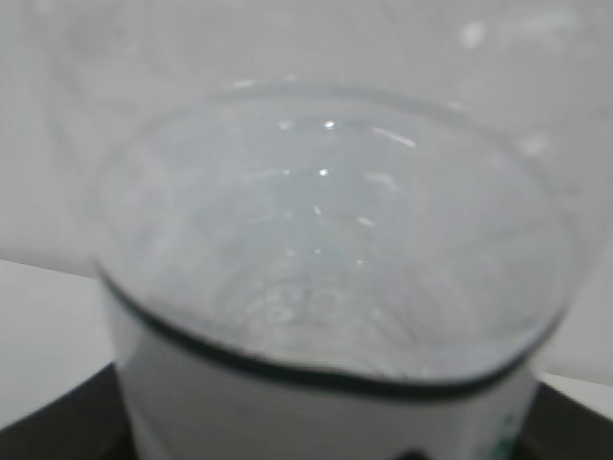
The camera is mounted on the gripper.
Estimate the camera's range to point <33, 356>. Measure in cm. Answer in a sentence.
Point <33, 356> appears at a camera distance of 36.7 cm.
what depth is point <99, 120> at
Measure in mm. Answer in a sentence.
From the lens, point <99, 120> is about 387 mm away.
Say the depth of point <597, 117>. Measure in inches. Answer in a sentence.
Seen from the camera, point <597, 117> lies at a depth of 12.5 in.
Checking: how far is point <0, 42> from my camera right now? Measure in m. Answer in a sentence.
Relative to the camera, point <0, 42> sits at a depth of 0.354 m.
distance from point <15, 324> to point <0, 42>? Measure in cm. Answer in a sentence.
The actual distance between point <15, 324> and point <0, 42> is close to 22.0 cm.
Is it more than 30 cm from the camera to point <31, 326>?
yep
